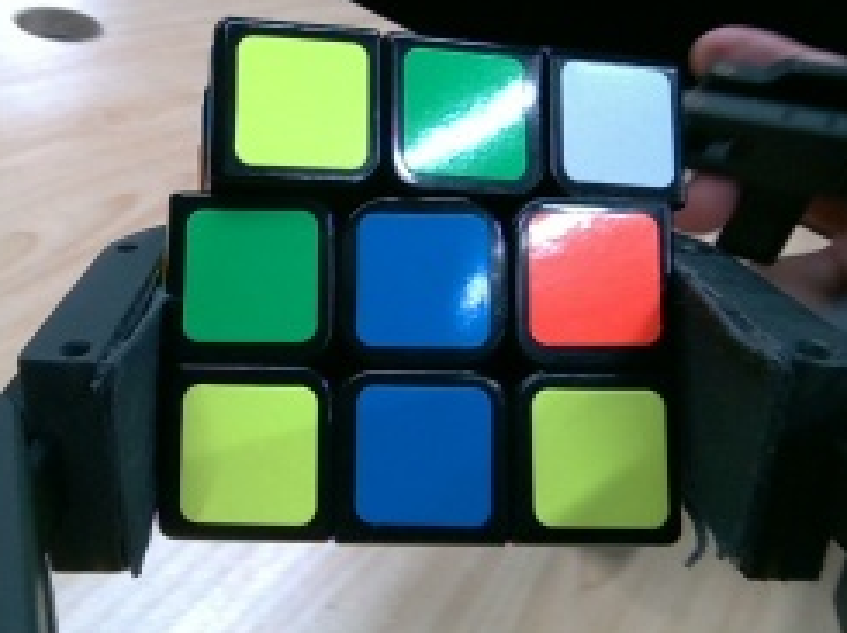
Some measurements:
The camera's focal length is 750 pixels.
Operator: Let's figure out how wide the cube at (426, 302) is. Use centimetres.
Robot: 6.0 cm
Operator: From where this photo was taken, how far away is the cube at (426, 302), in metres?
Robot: 0.088 m
